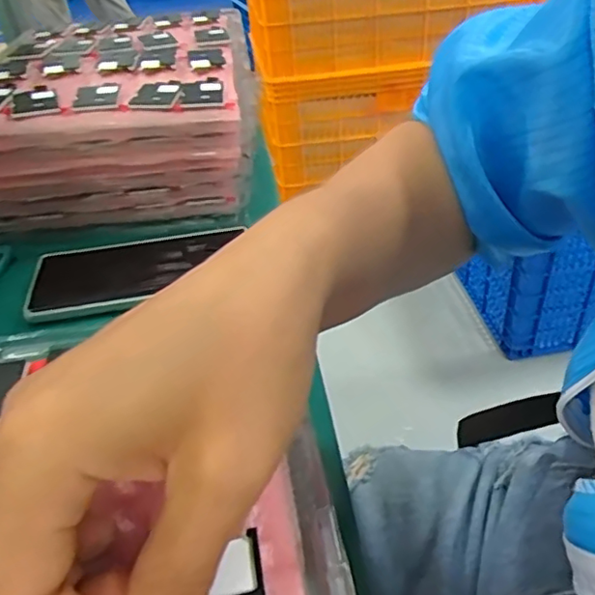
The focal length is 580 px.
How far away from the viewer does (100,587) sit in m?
0.159

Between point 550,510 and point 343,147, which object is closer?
point 550,510

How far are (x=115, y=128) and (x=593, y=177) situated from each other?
36.2cm

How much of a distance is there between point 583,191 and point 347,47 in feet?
3.835

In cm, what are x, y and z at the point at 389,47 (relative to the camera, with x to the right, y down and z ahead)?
(21.2, -57.5, 130.6)

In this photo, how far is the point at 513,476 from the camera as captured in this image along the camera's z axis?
416 mm

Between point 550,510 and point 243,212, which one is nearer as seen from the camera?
point 550,510

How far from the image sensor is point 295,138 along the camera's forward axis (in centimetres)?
137.1

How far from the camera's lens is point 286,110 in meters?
1.336

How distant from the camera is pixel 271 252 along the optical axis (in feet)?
0.558

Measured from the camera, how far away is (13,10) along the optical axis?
117.9 centimetres

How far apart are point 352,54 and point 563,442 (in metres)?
1.107

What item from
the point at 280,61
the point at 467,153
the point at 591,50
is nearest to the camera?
the point at 591,50

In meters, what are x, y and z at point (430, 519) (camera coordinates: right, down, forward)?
(0.096, 0.160, 0.424)

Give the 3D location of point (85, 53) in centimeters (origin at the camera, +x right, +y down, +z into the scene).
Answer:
(-21.0, -24.3, 58.0)

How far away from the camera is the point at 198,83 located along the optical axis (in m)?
0.501

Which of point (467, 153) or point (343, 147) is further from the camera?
point (343, 147)

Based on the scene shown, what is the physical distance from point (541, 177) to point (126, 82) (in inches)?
15.58

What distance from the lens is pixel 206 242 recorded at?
1.614 ft

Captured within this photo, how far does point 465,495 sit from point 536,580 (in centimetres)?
11.1

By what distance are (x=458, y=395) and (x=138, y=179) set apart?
40.53 inches

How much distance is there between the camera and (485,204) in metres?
0.279

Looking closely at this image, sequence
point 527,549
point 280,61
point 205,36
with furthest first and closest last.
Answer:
point 280,61, point 205,36, point 527,549
